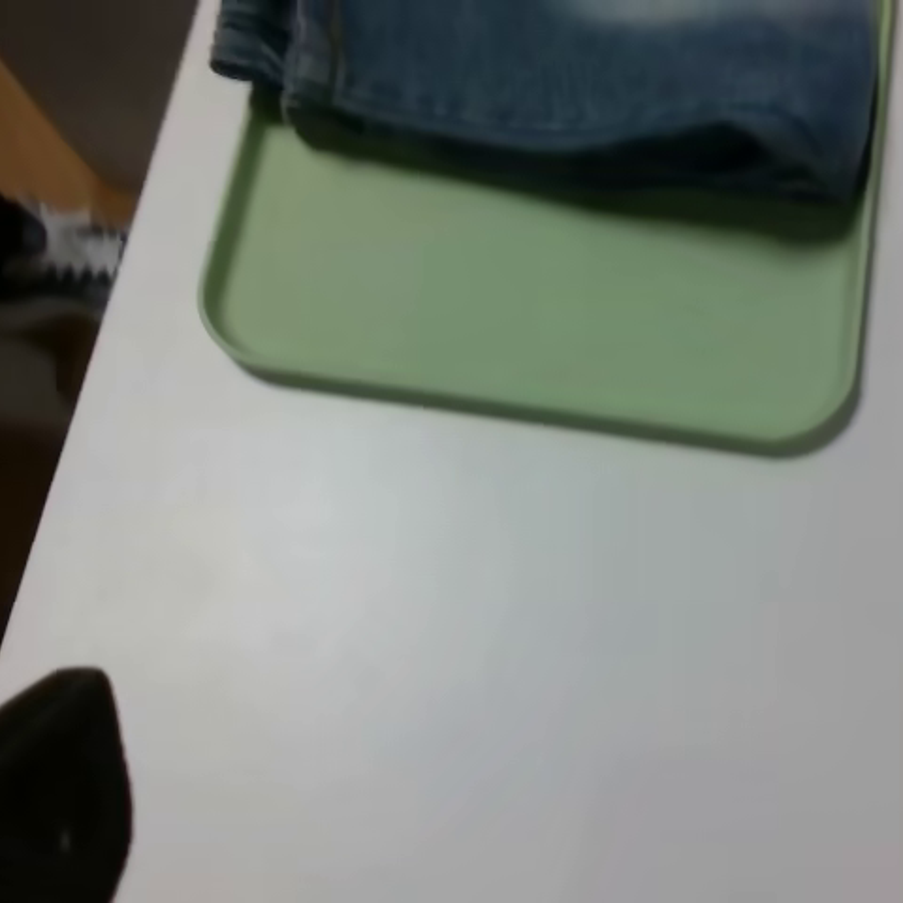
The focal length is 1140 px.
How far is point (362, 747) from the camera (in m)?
0.400
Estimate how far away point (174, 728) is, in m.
0.407
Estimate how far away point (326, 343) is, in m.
0.449
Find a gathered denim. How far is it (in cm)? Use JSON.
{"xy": [728, 95], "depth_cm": 42.4}
